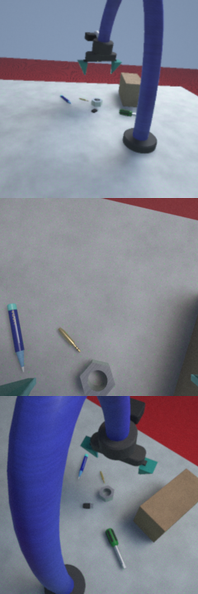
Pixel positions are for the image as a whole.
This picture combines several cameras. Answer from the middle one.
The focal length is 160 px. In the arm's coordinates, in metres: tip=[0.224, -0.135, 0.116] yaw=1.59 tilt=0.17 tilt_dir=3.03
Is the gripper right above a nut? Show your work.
Nut: at (99, 389)
Spot straight below the gripper: (103, 352)
Offset right in the picture ~ -0.007 m
Offset up in the picture ~ -0.042 m
Picture right, in the arm's axes = (cos(yaw), sin(yaw)) = (cos(1.59), sin(1.59)) = (-0.019, 1.000)
Picture up, in the arm's axes = (-sin(yaw), cos(yaw)) = (-1.000, -0.019)
Move = offset right * picture right + offset up * picture up = -0.007 * (-0.019, 1.000) + (-0.042) * (-1.000, -0.019) = (0.042, -0.006) m
Goal = tip + move = (0.224, -0.135) + (0.042, -0.006) = (0.266, -0.141) m
Length of the move = sqrt(0.042**2 + (-0.006)**2) = 0.042 m
Lined up (within 0.02 m)? 0.042 >= 0.02, so no
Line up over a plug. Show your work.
Plug: at (68, 339)
Spot straight below the gripper: (103, 352)
Offset right in the picture ~ -0.048 m
Offset up in the picture ~ 0.020 m
Picture right, in the arm's axes = (cos(yaw), sin(yaw)) = (cos(1.59), sin(1.59)) = (-0.019, 1.000)
Picture up, in the arm's axes = (-sin(yaw), cos(yaw)) = (-1.000, -0.019)
Move = offset right * picture right + offset up * picture up = -0.048 * (-0.019, 1.000) + 0.020 * (-1.000, -0.019) = (-0.019, -0.048) m
Goal = tip + move = (0.224, -0.135) + (-0.019, -0.048) = (0.205, -0.183) m
Length of the move = sqrt((-0.019)**2 + (-0.048)**2) = 0.052 m
Lined up already (within 0.02 m)? 0.052 >= 0.02, so no
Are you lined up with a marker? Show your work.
Marker: at (16, 333)
Spot straight below the gripper: (103, 352)
Offset right in the picture ~ -0.115 m
Offset up in the picture ~ 0.028 m
Picture right, in the arm's axes = (cos(yaw), sin(yaw)) = (cos(1.59), sin(1.59)) = (-0.019, 1.000)
Picture up, in the arm's axes = (-sin(yaw), cos(yaw)) = (-1.000, -0.019)
Move = offset right * picture right + offset up * picture up = -0.115 * (-0.019, 1.000) + 0.028 * (-1.000, -0.019) = (-0.026, -0.116) m
Goal = tip + move = (0.224, -0.135) + (-0.026, -0.116) = (0.198, -0.251) m
Length of the move = sqrt((-0.026)**2 + (-0.116)**2) = 0.119 m
Lined up (within 0.02 m)? 0.119 >= 0.02, so no
